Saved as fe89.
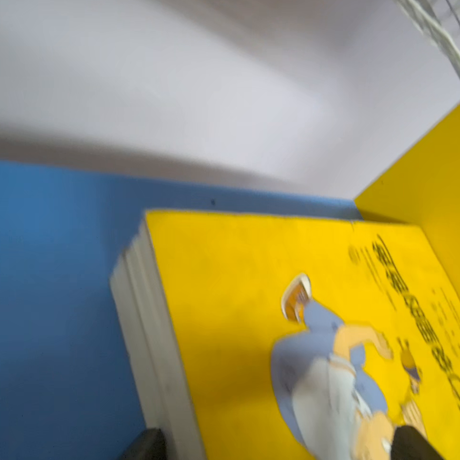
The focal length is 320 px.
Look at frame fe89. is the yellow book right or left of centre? right
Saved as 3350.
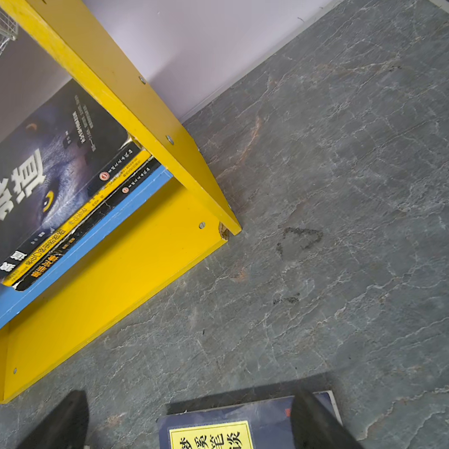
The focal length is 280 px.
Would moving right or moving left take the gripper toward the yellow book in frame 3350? left
